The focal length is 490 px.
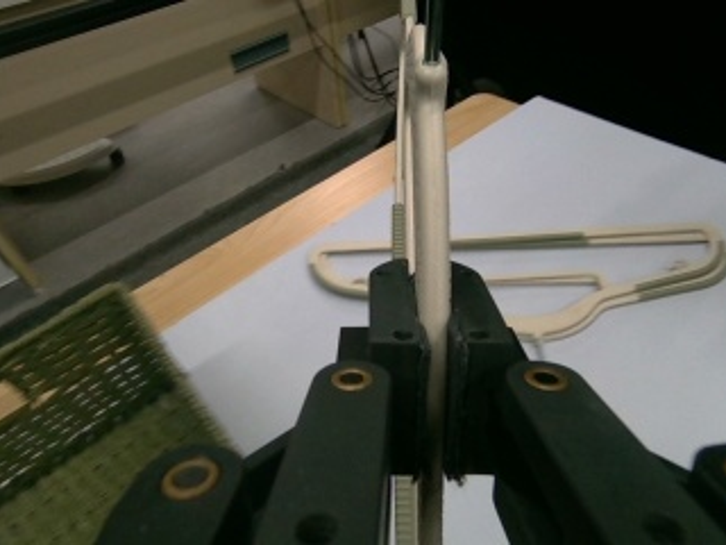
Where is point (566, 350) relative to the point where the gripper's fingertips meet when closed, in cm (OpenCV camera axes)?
(16.2, 5.9, 30.4)

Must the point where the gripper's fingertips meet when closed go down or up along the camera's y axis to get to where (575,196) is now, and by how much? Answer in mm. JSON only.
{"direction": "up", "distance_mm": 94}

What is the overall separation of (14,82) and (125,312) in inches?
45.23

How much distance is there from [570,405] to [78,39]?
1485mm

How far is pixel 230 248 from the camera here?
57.7 cm

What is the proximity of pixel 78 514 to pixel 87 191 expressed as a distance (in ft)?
5.43

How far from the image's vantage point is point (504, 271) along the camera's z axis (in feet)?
1.60

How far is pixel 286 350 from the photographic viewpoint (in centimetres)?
44.2

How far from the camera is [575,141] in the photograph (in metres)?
0.63

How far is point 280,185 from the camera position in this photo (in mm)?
1697

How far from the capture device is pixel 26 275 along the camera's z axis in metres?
1.36

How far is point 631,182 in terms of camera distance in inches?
22.26

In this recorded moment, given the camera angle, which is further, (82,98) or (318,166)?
(318,166)

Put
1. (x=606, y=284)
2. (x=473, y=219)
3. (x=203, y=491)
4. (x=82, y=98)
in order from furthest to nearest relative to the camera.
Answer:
(x=82, y=98)
(x=473, y=219)
(x=606, y=284)
(x=203, y=491)

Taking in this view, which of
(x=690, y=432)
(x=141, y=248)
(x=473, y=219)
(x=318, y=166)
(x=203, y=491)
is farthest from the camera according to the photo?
(x=318, y=166)

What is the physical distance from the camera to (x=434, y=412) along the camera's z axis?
0.09 meters

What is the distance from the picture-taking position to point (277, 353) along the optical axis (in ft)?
1.45

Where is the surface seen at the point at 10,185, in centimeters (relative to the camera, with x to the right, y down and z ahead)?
(-119.6, -29.6, 167.4)

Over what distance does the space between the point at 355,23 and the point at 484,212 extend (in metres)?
1.44

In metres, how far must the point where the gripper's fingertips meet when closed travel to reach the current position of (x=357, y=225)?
0.45

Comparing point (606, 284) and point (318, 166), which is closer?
point (606, 284)

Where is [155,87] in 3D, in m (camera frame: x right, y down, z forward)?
(-0.586, -0.523, 1.394)

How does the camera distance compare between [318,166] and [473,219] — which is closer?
[473,219]

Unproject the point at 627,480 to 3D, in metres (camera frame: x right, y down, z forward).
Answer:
(0.029, 0.023, 0.053)

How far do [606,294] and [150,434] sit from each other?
0.41 m

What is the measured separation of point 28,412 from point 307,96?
70.49 inches

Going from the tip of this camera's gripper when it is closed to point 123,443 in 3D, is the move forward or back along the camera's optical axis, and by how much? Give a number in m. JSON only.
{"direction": "forward", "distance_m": 0.274}
